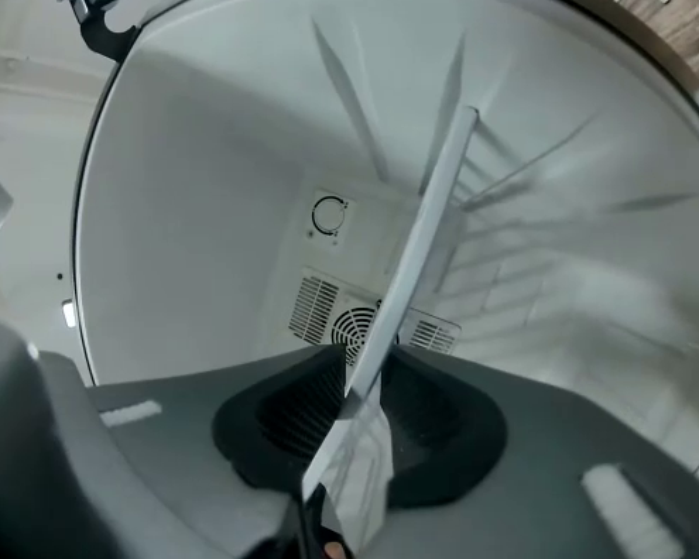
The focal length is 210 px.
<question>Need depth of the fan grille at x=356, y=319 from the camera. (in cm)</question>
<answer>Roughly 25.3 cm.</answer>
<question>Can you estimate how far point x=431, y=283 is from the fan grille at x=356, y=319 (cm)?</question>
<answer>Around 9.6 cm.</answer>
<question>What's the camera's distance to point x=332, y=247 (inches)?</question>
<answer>It's about 9.7 in away.</answer>
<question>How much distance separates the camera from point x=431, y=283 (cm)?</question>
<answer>23.1 cm from the camera.</answer>
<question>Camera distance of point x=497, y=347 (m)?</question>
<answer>I'd say 0.220 m.</answer>
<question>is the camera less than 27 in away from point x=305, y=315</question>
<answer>yes</answer>
